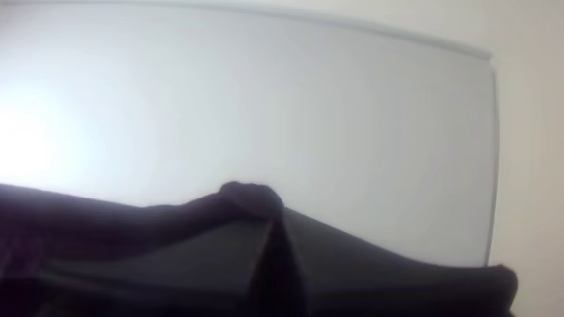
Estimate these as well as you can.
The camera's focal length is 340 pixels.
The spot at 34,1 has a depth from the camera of 848mm.
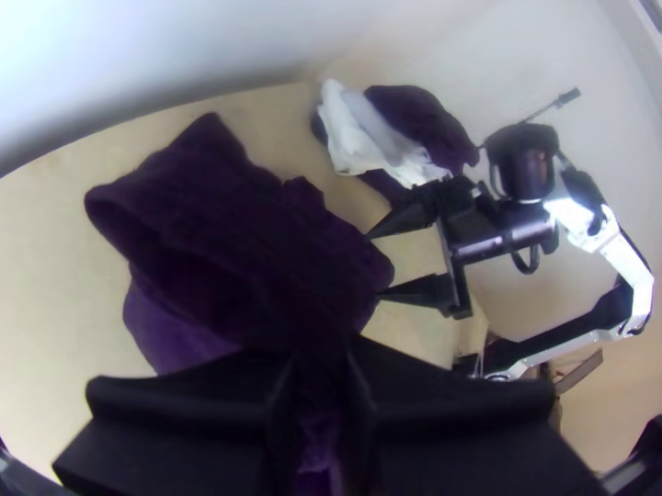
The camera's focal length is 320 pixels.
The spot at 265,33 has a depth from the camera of 495mm.
